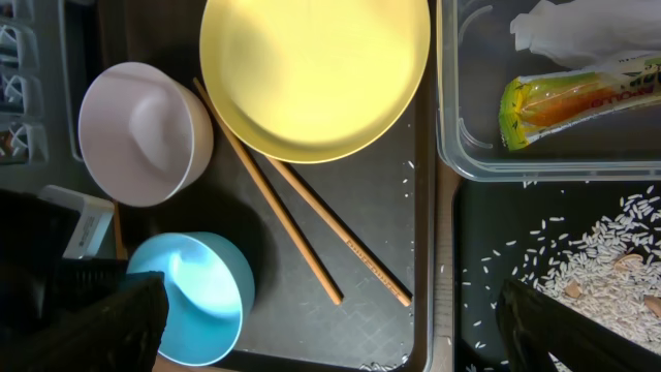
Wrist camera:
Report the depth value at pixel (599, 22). Pixel (599, 22) sits about 20.5 centimeters away.
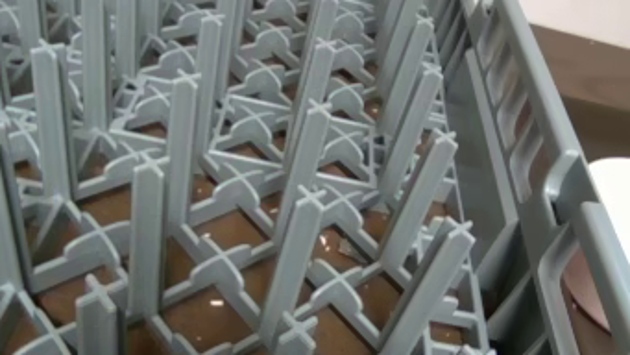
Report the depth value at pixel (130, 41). Pixel (130, 41) sits about 34.7 centimeters away.
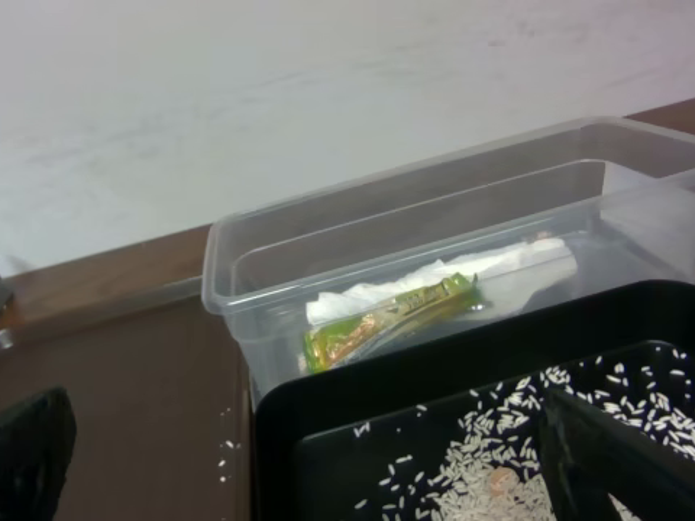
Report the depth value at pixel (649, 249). Pixel (649, 249) sits about 30.9 centimeters away.
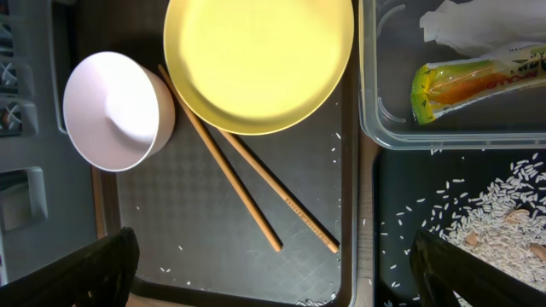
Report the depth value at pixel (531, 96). Pixel (531, 96) sits about 21.7 centimeters away.
